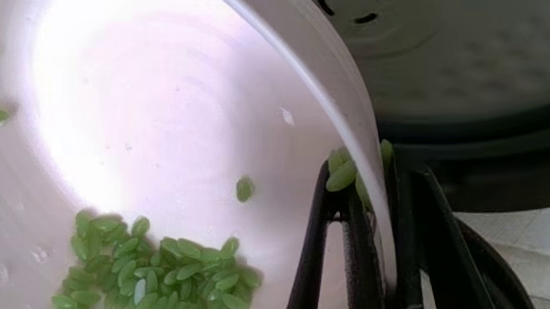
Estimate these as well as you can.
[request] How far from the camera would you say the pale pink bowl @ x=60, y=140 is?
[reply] Roughly 17.5 centimeters.
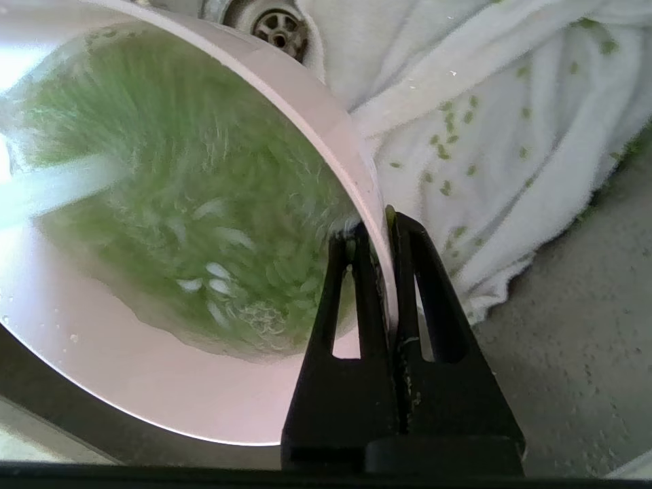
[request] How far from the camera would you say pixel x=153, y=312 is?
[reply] Roughly 19.1 centimeters.
